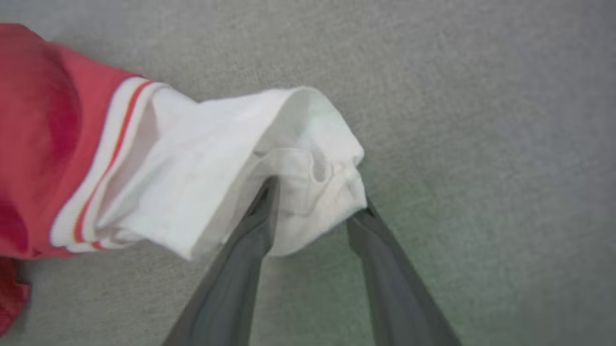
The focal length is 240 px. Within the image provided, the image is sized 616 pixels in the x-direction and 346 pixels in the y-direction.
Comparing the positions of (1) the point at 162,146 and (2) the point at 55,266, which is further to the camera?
(2) the point at 55,266

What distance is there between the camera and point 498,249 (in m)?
0.094

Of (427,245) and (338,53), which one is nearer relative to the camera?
(427,245)

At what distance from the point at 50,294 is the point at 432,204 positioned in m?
0.207

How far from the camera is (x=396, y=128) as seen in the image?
0.108 meters

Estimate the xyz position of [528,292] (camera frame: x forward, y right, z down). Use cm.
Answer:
(8.9, 9.0, 4.9)

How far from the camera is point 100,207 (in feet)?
0.271

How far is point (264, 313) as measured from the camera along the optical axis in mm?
106

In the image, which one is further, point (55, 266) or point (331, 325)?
point (55, 266)

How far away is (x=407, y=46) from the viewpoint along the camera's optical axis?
0.115 metres

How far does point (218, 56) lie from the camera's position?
130 millimetres

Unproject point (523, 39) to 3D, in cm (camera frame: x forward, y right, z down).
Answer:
(10.6, 10.4, -6.3)

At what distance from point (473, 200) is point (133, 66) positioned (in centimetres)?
19.5

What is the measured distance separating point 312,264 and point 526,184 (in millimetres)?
98

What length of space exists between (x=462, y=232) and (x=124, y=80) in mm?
160

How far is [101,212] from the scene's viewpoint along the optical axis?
3.24 inches

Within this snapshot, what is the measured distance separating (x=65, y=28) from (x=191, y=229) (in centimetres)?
20.9

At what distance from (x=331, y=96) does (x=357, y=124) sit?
0.019m

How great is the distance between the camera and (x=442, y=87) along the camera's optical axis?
10.8 cm

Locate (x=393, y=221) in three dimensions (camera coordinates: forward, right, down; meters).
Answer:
(0.102, 0.038, 0.022)

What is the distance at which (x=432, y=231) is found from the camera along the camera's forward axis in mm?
99
